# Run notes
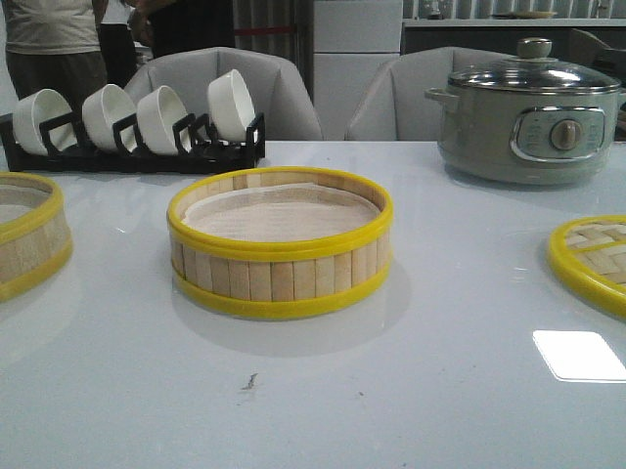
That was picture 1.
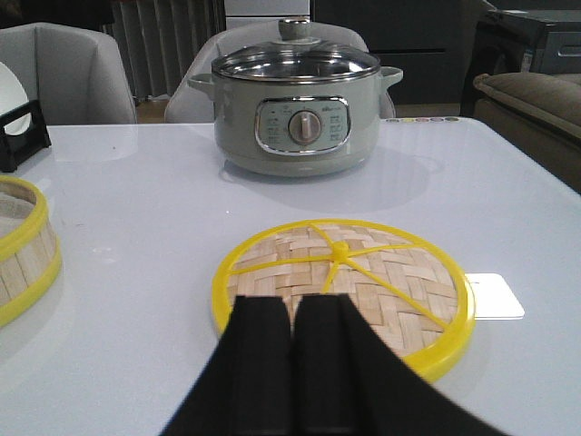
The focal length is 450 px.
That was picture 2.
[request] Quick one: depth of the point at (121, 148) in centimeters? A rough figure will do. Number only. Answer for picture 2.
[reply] 74
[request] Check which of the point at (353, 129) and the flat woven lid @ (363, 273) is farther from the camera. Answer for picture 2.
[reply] point at (353, 129)
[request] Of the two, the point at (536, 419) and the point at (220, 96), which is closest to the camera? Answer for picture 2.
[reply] point at (536, 419)
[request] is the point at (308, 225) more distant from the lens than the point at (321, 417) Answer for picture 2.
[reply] Yep
